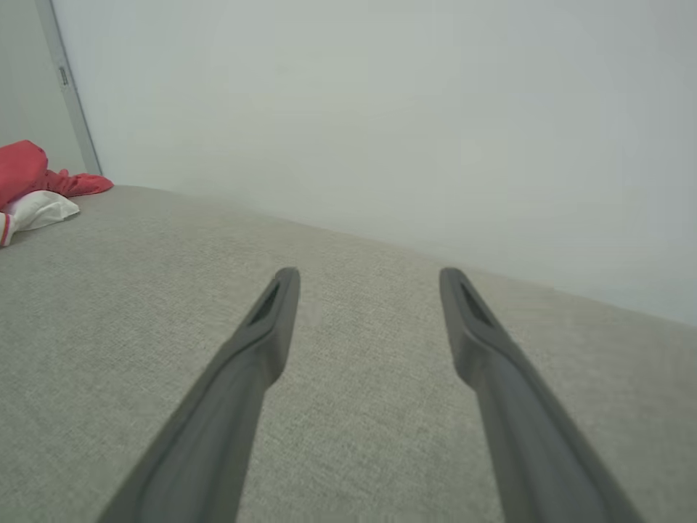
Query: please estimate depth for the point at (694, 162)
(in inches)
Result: 14 inches.
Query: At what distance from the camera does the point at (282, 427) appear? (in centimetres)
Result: 17 centimetres.
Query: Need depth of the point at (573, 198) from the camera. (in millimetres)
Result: 425 millimetres.
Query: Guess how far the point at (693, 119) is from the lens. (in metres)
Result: 0.34 metres.
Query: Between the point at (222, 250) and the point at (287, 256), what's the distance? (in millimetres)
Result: 63 millimetres.
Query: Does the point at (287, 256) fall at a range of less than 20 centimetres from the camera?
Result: No.
